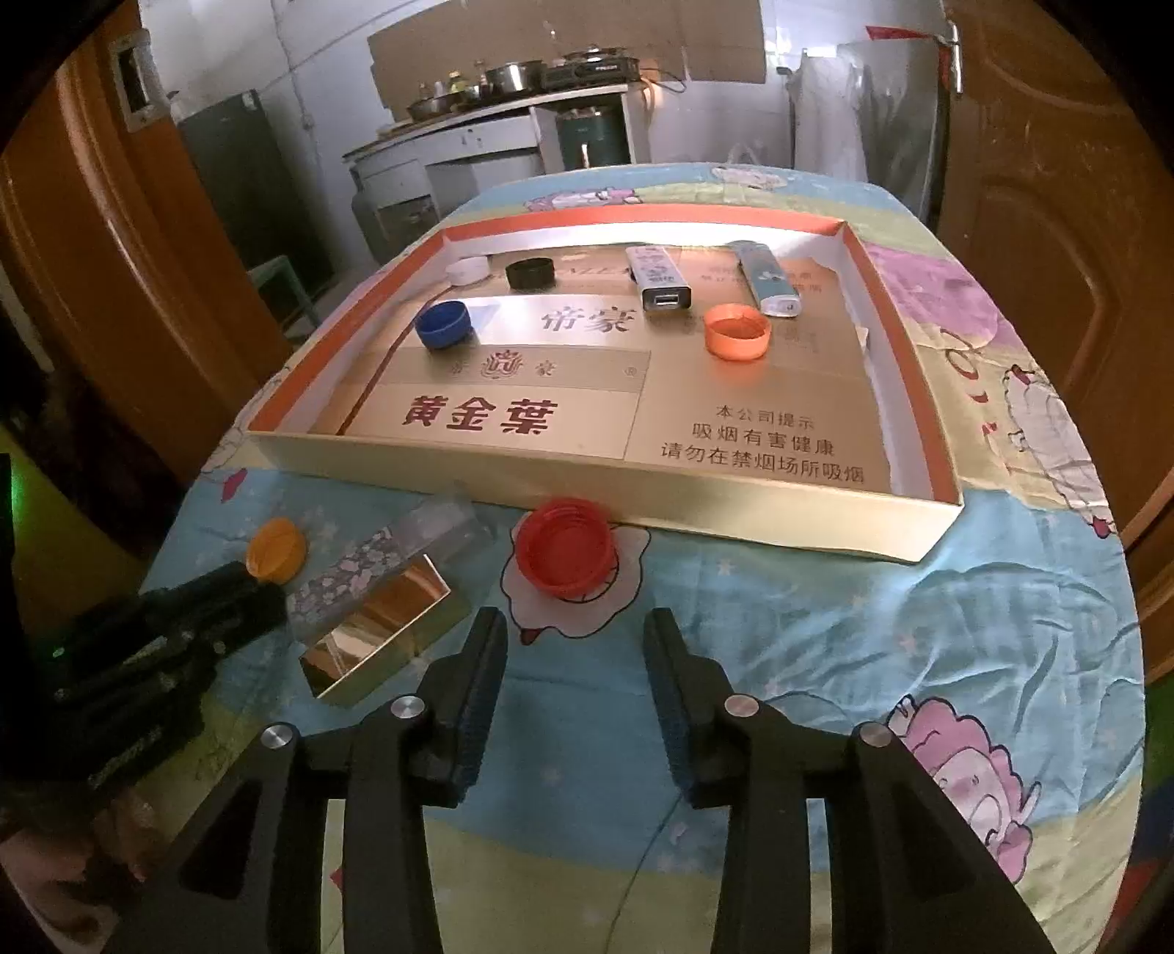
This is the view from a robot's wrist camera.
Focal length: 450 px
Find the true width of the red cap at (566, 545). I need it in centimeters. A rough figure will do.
Probably around 3 centimeters.

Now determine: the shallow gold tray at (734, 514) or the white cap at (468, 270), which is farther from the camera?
The white cap is farther.

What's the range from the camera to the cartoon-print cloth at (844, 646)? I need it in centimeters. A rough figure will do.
Looks like 11 centimeters.

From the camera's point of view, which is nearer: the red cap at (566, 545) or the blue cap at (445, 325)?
That's the red cap.

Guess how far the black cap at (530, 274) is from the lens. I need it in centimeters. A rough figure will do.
About 25 centimeters.

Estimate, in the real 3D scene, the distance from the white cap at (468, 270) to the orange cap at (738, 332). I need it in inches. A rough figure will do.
It's about 7 inches.

